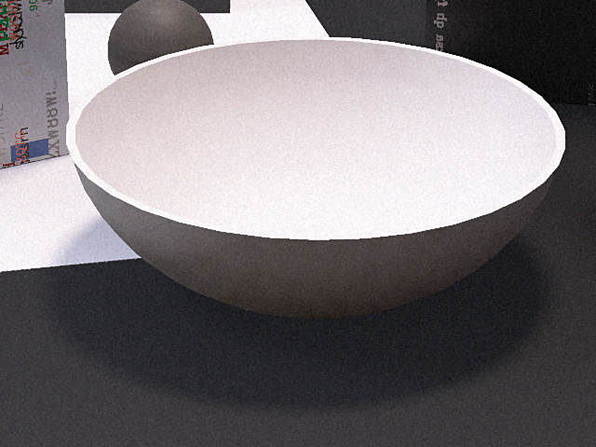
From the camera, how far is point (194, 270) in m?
0.659

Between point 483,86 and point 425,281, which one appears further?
point 483,86

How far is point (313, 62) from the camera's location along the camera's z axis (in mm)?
781

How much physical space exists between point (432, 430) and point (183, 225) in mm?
97

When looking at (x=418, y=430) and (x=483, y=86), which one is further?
(x=483, y=86)

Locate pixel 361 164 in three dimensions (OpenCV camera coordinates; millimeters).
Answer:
(23, -22, 772)

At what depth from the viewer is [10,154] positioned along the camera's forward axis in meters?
0.797

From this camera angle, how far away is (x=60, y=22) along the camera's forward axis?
0.786m

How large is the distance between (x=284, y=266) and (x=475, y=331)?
82 millimetres

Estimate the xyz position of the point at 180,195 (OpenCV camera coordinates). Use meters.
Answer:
(-0.042, -0.010, 0.751)

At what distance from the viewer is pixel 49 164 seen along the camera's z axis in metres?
0.803

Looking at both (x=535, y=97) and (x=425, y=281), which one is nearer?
(x=425, y=281)

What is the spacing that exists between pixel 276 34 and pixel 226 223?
195 millimetres

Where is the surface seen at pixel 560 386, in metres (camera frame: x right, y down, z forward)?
(0.081, 0.051, 0.660)

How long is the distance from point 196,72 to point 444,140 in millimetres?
93

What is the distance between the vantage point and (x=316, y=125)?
77.9 centimetres

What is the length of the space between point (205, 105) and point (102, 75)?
12.3 centimetres

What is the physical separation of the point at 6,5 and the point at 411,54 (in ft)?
0.486

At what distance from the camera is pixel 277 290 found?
0.654m

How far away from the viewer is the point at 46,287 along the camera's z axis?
2.348 ft

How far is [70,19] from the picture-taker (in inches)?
37.02
